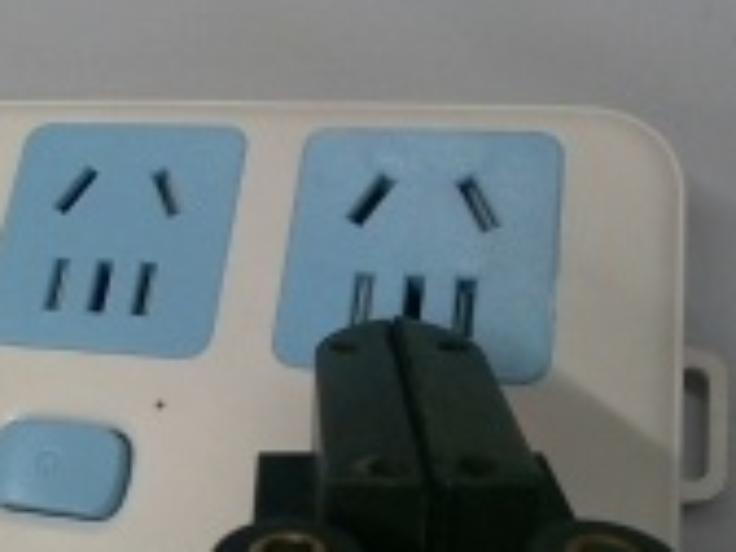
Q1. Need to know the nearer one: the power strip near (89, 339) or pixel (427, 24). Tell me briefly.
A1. It's the power strip near (89, 339).

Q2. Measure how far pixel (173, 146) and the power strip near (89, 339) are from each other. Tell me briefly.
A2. 30 millimeters or so.

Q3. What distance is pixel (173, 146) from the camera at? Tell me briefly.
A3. About 133 millimeters from the camera.

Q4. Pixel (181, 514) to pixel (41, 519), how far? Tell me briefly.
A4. The distance is about 18 millimeters.

